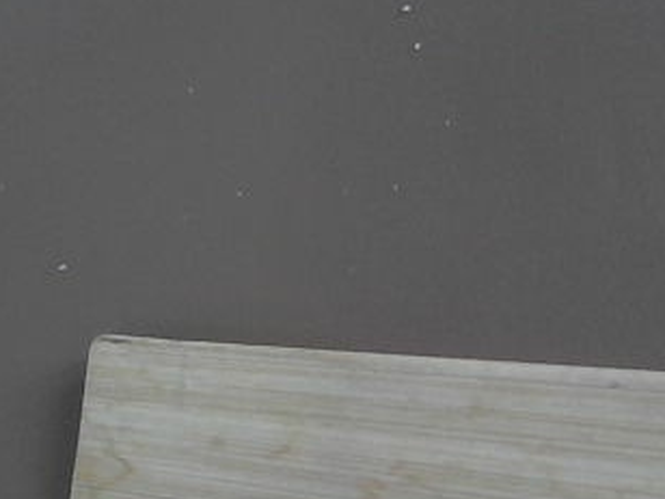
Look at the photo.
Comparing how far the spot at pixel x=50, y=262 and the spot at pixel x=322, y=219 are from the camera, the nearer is the spot at pixel x=322, y=219.
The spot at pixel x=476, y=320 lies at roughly 242mm from the camera.
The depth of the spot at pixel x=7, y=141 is 330mm.
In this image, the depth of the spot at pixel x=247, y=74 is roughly 291mm.
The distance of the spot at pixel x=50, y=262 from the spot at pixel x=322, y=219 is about 94mm.
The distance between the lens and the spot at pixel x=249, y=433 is 245mm.
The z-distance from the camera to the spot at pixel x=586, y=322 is 230mm.
